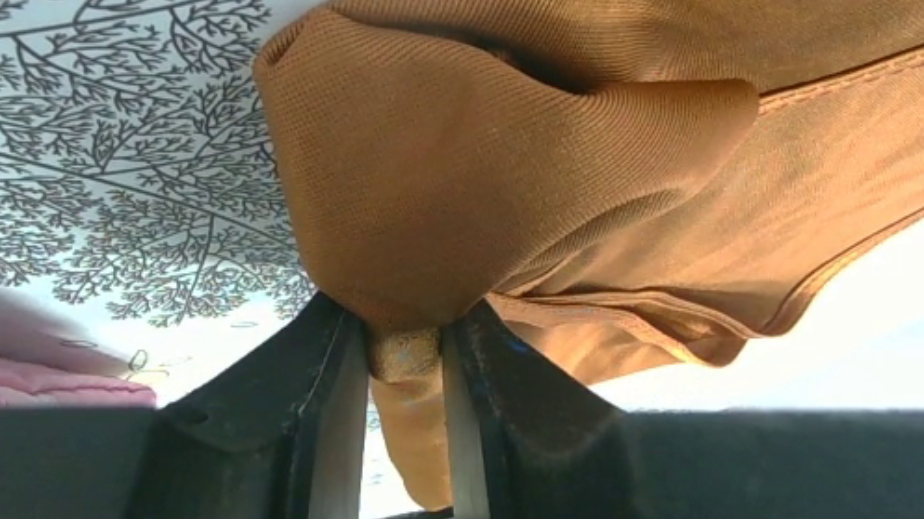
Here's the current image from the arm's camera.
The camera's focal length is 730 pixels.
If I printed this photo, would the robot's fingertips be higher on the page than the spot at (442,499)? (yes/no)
Yes.
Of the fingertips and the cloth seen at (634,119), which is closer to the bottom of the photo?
The fingertips.
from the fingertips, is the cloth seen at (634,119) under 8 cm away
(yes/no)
Yes.
